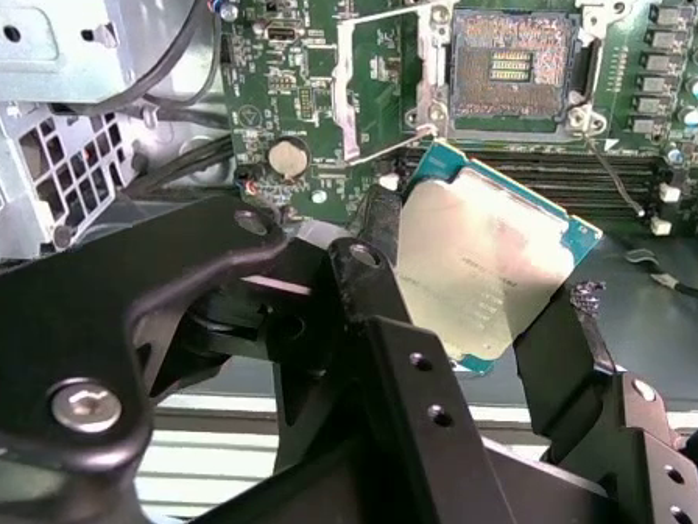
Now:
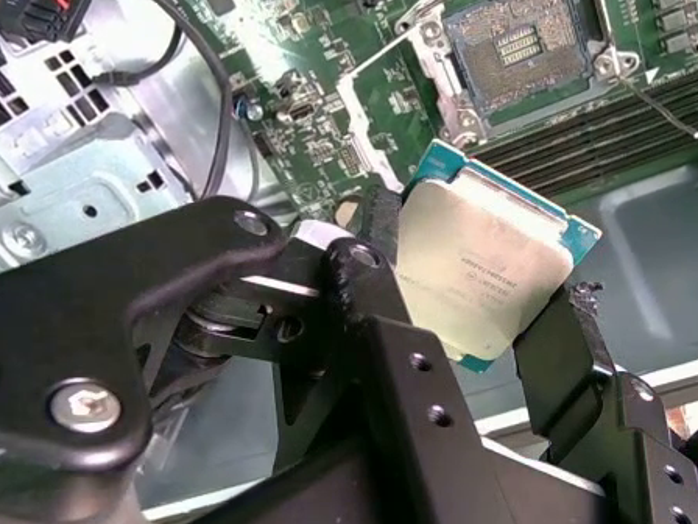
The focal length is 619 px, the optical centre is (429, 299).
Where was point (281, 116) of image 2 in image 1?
[257, 28]
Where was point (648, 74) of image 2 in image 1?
[608, 142]
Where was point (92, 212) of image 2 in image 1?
[15, 36]
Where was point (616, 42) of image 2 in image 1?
[593, 102]
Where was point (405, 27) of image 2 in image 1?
[416, 0]
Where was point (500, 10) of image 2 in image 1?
[509, 26]
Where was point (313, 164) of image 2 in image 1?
[268, 91]
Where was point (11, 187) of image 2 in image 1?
out of view
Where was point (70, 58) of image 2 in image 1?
out of view
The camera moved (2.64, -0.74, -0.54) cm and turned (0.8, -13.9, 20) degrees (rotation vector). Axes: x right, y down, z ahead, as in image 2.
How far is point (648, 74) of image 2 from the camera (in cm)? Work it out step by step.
Match in image 1: (608, 142)
Lens distortion: small
Corrected for the turn = (608, 142) rotated by (-0.8, 13.9, -20) degrees = (709, 53)
Parallax in x = 709 - 648 = 61 px
Pixels from centre = 709 - 429 = 280 px
Depth = (focal length × move right - pixels from centre × move ahead) / parallax = (619 × 2.64 - 280 × (-0.54)) / 61 = (1634.16 - (-151.2)) / 61 = 1785.36 / 61 = 29.3 cm
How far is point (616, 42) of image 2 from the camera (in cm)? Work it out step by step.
Match in image 1: (593, 102)
Lens distortion: small
Corrected for the turn = (593, 102) rotated by (-0.8, 13.9, -20) degrees = (677, 20)
Parallax in x = 677 - 616 = 61 px
Pixels from centre = 677 - 429 = 248 px
Depth = (focal length × move right - pixels from centre × move ahead) / parallax = (619 × 2.64 - 248 × (-0.54)) / 61 = (1634.16 - (-133.92)) / 61 = 1768.08 / 61 = 29.0 cm
